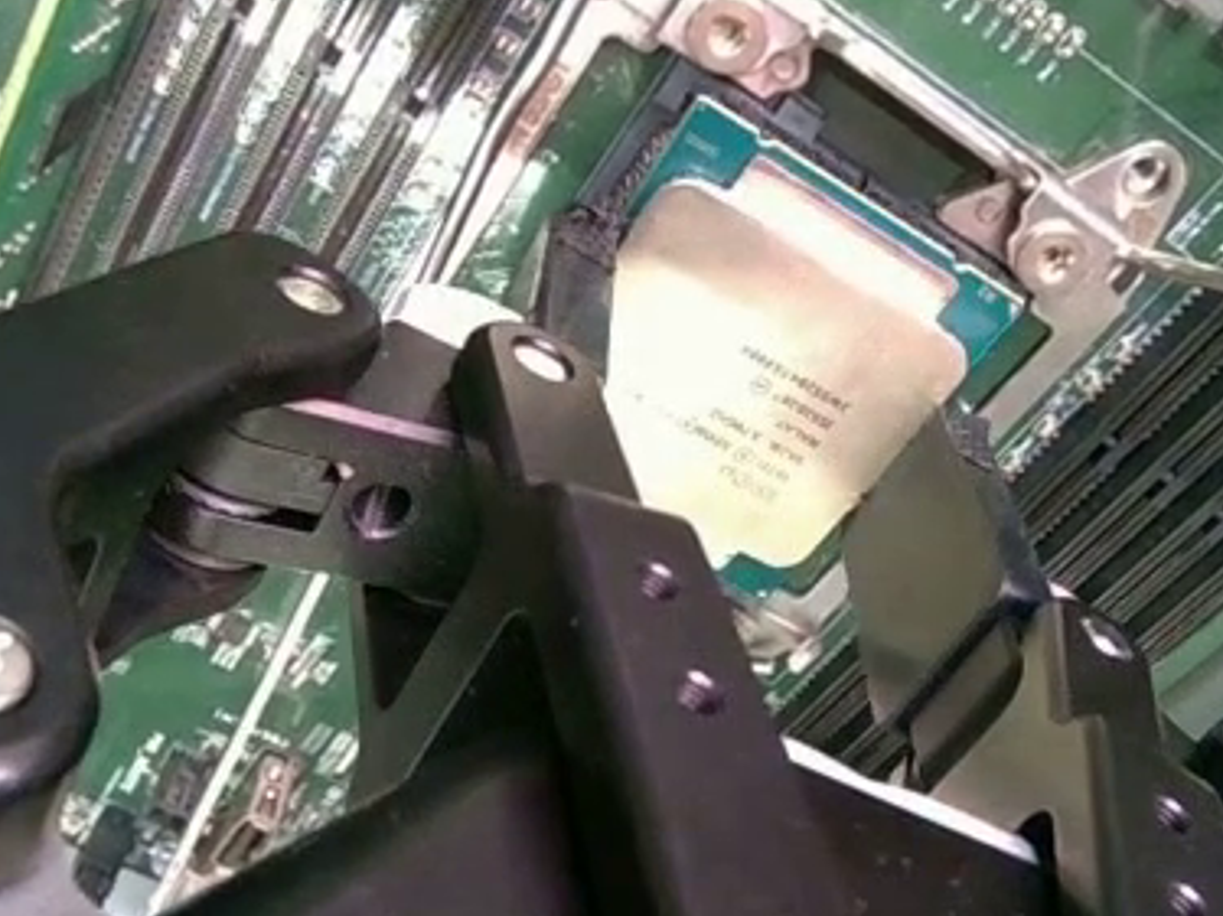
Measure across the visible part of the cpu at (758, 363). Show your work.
Real size ≈ 4.1 cm
Endpoints: (617, 269), (896, 455)
Apparent size = sqrt((896 - 617)^2 + (455 - 269)^2) = 335 px
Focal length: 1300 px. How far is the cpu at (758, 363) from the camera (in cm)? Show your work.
Depth = focal length * real size / apparent size = 1300 * 4.1 / 335 = 15.9 cm
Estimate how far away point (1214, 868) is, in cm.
9.3
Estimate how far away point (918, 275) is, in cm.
15.1
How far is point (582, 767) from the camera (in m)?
0.08
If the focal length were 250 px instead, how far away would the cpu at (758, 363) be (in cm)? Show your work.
Depth = focal length * real size / apparent size = 250 * 4.1 / 335 = 3.1 cm
